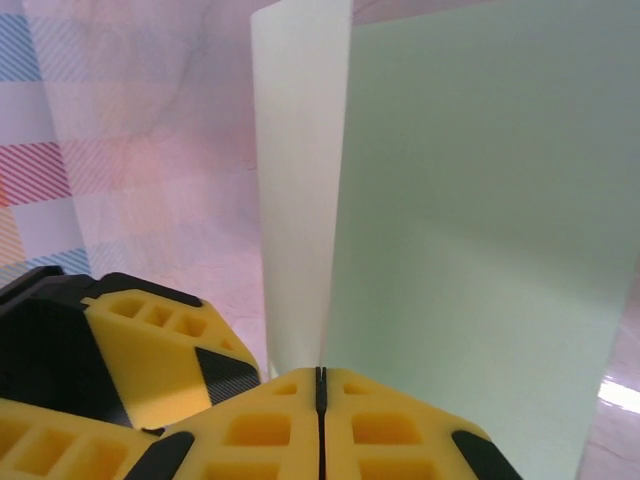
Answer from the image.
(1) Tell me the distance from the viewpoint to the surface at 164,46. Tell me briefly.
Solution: The range from the camera to the surface at 164,46 is 234 millimeters.
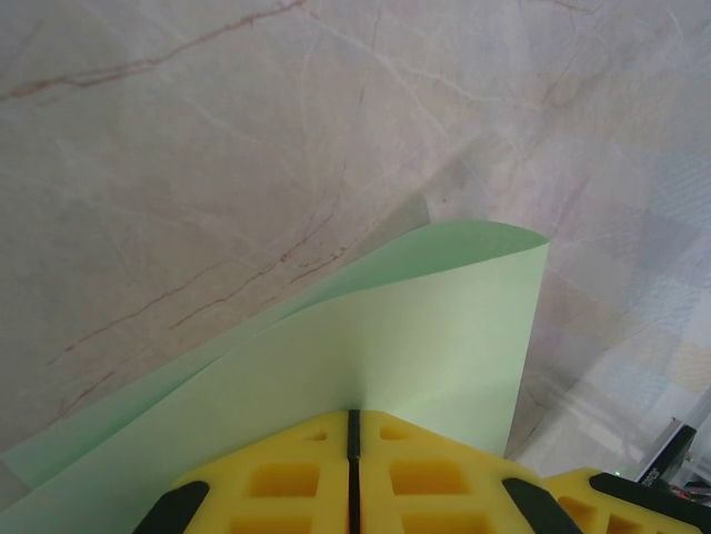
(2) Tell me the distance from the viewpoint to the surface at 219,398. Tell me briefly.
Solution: The range from the camera to the surface at 219,398 is 68 millimeters.
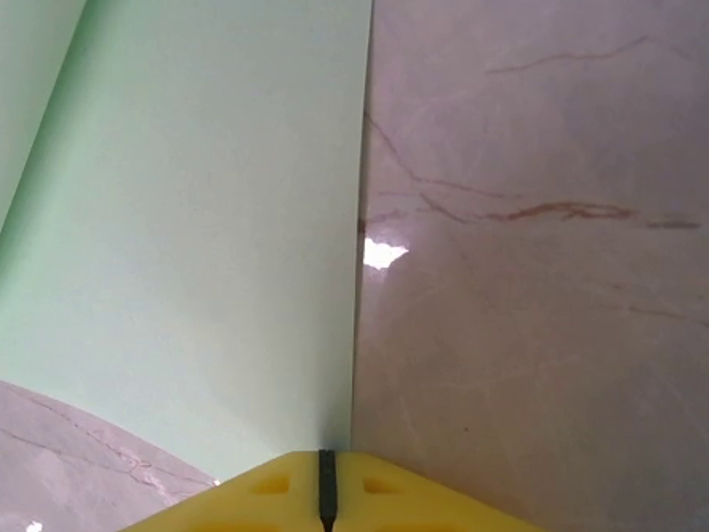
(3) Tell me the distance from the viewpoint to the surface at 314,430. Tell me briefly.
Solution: The range from the camera to the surface at 314,430 is 93 millimeters.
